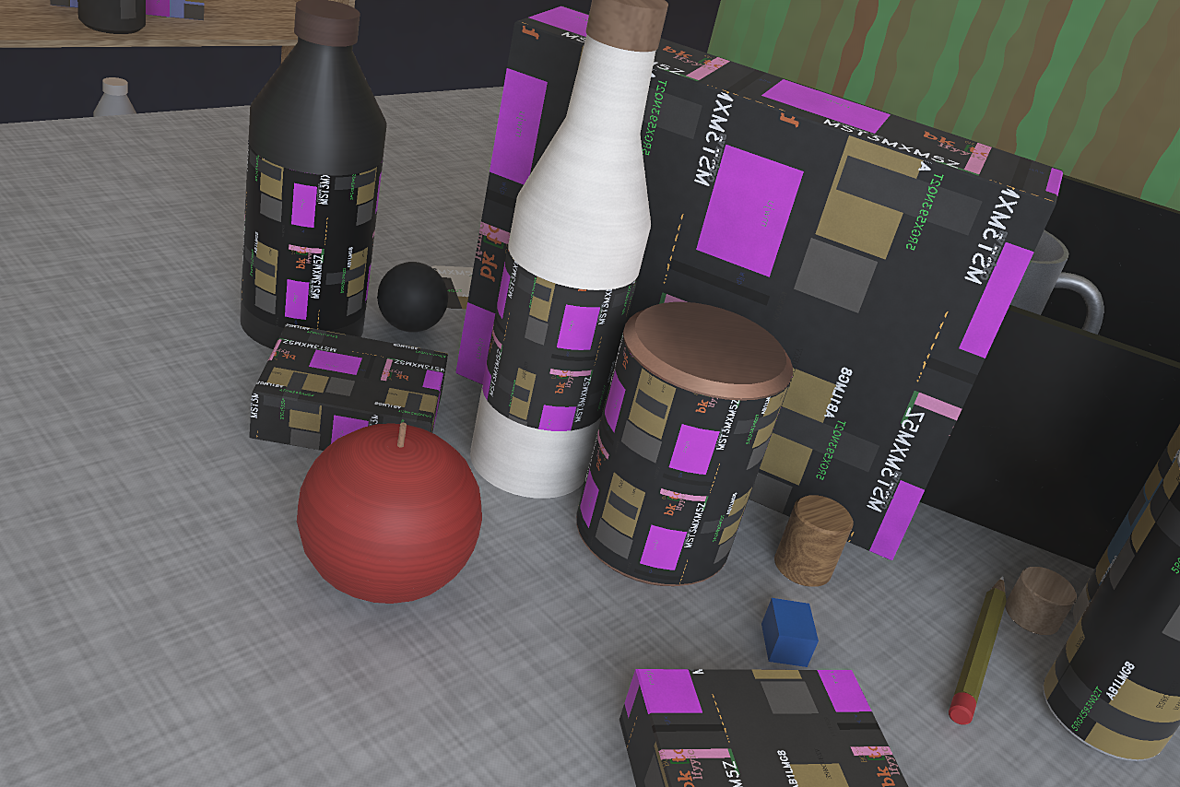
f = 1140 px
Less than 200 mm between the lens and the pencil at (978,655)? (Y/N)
N
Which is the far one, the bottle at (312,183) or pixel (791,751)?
the bottle at (312,183)
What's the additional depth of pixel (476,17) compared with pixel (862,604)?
2924 mm
